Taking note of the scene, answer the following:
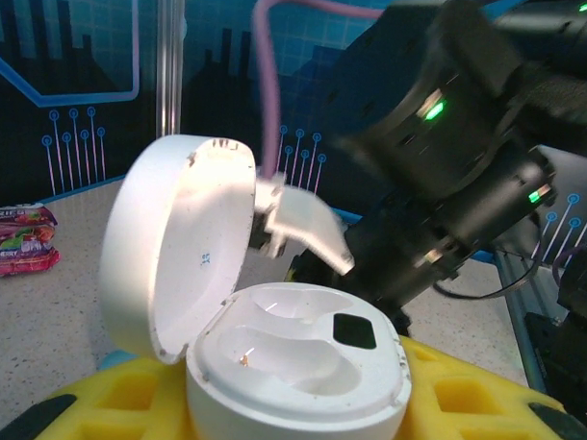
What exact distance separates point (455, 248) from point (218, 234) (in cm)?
15.0

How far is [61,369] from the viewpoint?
1.047 ft

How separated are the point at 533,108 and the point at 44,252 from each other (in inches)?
19.01

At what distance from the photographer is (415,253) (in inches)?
7.71

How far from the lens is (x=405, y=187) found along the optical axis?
0.546ft

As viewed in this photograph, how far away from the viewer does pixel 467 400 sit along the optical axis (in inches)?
2.61

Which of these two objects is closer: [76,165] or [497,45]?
[497,45]

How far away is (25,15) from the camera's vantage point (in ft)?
1.74

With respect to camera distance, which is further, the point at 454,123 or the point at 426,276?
the point at 426,276

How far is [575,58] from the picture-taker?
0.16 metres

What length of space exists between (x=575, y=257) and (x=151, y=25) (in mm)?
802

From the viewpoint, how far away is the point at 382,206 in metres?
0.21

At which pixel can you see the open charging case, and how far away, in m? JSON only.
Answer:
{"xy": [294, 363], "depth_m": 0.062}

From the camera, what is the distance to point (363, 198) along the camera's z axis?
0.77m

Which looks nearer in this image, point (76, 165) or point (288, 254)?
point (288, 254)

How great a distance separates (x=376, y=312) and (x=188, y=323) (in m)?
0.04

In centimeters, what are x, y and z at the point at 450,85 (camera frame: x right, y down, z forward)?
(5.9, -5.0, 13.9)

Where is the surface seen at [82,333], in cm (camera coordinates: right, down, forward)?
(-20.5, 11.1, 36.0)
